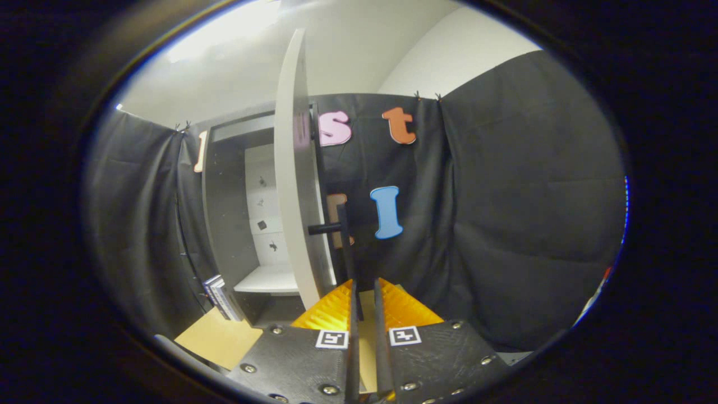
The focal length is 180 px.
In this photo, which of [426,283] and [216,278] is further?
[426,283]

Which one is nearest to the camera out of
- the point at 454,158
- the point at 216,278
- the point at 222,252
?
the point at 222,252

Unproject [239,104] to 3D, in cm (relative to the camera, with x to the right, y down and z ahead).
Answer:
(-75.2, -73.4, 73.9)

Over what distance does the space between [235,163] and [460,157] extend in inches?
43.63

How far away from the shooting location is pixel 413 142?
3.133 feet

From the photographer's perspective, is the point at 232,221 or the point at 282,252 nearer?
the point at 232,221

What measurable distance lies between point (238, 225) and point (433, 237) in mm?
987

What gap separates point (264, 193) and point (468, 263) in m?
1.122

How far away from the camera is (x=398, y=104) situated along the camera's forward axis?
3.046 ft

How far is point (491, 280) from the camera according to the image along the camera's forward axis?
704mm

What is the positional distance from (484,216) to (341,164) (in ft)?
2.585

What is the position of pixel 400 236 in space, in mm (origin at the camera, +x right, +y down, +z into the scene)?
(202, 171, 983)

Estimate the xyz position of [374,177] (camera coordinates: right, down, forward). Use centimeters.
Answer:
(5.7, -18.9, 93.9)

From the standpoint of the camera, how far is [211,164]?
41.4cm

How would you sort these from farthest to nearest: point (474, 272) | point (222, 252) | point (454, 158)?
point (454, 158) → point (474, 272) → point (222, 252)

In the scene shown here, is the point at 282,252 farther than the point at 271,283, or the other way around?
the point at 282,252

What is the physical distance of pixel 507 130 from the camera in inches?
21.09

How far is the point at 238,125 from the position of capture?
1.354ft

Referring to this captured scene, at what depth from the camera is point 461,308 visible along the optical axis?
0.929 metres

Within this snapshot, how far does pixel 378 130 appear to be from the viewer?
0.920 meters

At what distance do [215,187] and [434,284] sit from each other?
1289 millimetres

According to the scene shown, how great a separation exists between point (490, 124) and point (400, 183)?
607mm

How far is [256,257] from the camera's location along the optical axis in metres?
0.680
